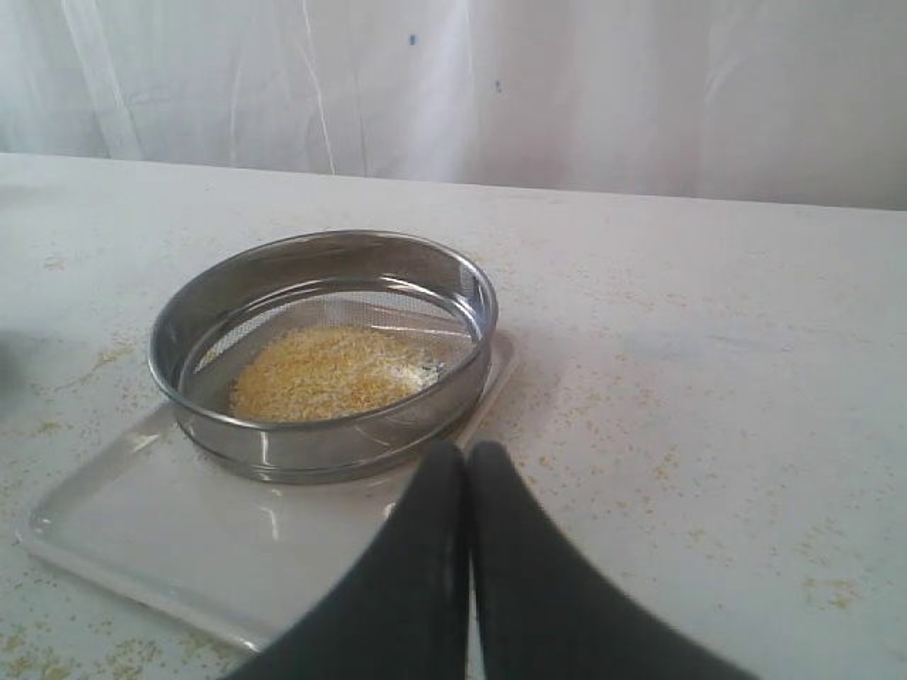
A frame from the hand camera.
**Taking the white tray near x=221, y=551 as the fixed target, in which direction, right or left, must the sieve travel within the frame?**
Left.

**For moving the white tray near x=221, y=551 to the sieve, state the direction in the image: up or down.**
Up.

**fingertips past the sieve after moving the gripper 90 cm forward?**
Yes.

